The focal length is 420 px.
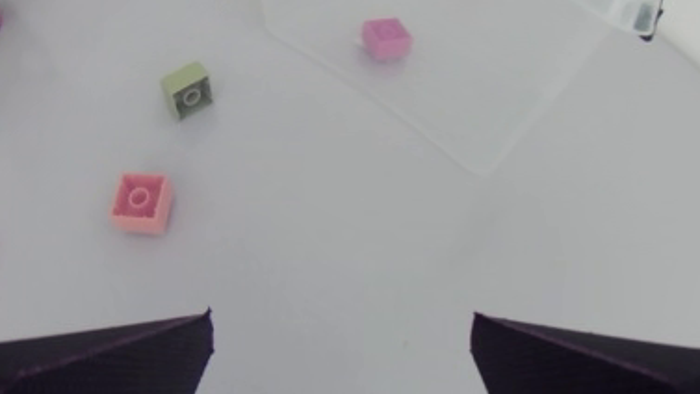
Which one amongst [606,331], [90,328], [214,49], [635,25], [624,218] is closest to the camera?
[635,25]

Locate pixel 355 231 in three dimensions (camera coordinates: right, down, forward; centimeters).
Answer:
(0.3, 2.1, 26.0)

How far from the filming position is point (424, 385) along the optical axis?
21.6 cm

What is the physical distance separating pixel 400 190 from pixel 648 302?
0.702ft

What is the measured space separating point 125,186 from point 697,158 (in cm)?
54.5

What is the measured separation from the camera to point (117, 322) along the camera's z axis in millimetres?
212

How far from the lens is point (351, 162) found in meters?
0.287

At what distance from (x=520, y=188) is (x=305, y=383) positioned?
20.2 cm

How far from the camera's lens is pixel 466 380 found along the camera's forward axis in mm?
220

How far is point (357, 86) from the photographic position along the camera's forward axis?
0.324 meters

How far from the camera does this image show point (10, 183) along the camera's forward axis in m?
0.246

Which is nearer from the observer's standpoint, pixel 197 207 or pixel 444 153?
pixel 197 207

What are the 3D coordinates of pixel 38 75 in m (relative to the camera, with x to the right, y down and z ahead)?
(-0.288, -0.117, 0.302)

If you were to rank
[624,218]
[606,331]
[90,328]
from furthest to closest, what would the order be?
[624,218] > [606,331] > [90,328]

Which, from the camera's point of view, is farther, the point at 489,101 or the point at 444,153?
the point at 444,153

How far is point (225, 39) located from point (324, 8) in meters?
0.107

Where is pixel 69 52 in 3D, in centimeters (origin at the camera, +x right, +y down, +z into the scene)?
(-26.4, -14.0, 32.0)

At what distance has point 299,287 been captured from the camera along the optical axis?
238 mm

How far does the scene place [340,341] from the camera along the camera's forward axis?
22.4 cm

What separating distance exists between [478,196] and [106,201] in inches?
10.00

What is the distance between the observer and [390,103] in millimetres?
311

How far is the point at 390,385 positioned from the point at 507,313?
8.7cm
